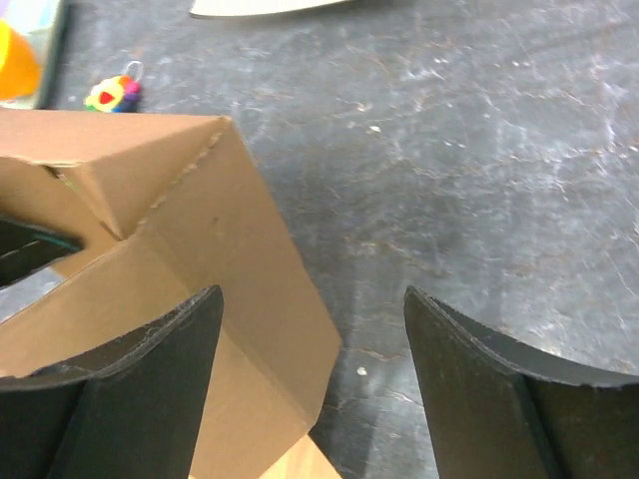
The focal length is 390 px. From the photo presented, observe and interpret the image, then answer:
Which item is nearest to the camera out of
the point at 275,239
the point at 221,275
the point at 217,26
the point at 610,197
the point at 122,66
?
the point at 221,275

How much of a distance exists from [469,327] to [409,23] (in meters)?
0.324

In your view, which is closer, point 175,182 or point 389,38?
point 175,182

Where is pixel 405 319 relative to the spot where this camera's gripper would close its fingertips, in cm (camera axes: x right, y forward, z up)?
(3.5, -0.3, -0.9)

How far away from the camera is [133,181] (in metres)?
0.133

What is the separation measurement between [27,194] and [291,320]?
10.00 inches

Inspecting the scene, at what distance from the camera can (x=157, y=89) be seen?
467mm

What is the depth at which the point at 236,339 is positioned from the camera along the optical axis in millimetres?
189

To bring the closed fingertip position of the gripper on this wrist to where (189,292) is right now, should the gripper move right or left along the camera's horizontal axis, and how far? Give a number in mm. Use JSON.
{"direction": "left", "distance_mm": 50}

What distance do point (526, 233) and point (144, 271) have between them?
0.825 feet

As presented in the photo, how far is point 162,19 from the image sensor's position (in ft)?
1.588

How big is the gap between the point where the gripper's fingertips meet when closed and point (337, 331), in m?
0.183

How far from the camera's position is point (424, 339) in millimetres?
122

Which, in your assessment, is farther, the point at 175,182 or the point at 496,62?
the point at 496,62

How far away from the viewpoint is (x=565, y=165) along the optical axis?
0.894 ft

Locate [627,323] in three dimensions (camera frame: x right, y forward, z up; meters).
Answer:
(0.196, 0.244, -0.053)

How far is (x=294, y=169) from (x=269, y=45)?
144 millimetres

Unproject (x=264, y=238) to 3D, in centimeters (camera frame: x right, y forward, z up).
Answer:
(-2.7, 19.7, 0.1)

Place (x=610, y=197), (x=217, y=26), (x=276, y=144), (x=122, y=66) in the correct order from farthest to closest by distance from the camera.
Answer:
1. (x=122, y=66)
2. (x=217, y=26)
3. (x=276, y=144)
4. (x=610, y=197)

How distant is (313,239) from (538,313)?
183mm

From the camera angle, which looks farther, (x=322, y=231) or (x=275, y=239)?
(x=322, y=231)

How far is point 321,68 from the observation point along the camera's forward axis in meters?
0.372

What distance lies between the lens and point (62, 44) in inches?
22.54

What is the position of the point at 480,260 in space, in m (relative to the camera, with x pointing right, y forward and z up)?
(0.120, 0.286, -0.015)

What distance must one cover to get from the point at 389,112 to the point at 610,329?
0.227 meters

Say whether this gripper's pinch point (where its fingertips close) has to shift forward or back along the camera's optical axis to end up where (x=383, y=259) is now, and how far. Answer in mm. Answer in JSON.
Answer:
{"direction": "forward", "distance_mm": 167}

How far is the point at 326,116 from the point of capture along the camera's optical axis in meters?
0.361
